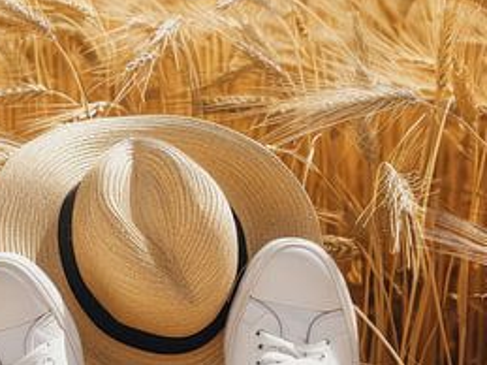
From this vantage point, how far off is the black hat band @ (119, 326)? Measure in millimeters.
1579 mm or so.

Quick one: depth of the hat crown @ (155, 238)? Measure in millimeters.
Estimated at 1535 mm.

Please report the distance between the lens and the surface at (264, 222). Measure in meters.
About 1.594 m.

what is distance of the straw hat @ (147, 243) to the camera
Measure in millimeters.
It's roughly 1531 mm from the lens.

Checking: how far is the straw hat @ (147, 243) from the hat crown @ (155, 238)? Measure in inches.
Estimated: 0.3 in.

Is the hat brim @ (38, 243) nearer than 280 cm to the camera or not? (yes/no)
Yes.

